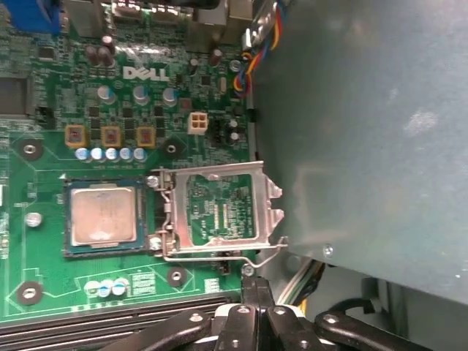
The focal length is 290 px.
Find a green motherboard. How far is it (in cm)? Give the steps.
Location: (59, 191)
Endpoints: (125, 23), (125, 305)
Size in the image = 305 - 23 = 282 px
True size ≈ 16.6 cm
Depth = focal length · true size / size in the image = 290 · 16.6 / 282 = 17.1 cm
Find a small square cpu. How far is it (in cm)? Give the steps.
Location: (104, 215)
Endpoints: (66, 218), (143, 217)
Size in the image = √((143 - 66)² + (218 - 217)²) = 77 px
True size ≈ 4.0 cm
Depth = focal length · true size / size in the image = 290 · 4.0 / 77 = 15.1 cm
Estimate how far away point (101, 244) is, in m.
0.154
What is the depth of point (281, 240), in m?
0.164
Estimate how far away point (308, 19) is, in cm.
13.2
